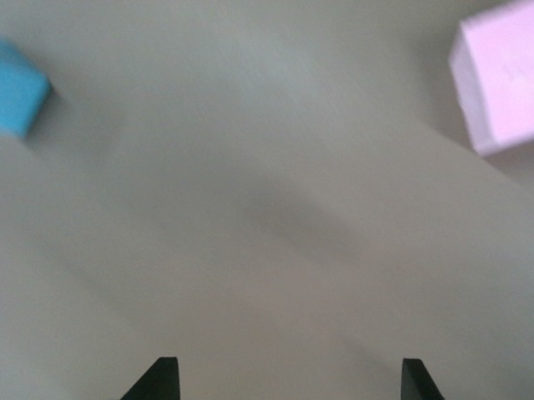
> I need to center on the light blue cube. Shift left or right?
left
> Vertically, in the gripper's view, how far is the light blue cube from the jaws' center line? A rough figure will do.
7in up
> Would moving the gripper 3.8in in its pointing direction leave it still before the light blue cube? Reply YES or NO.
YES
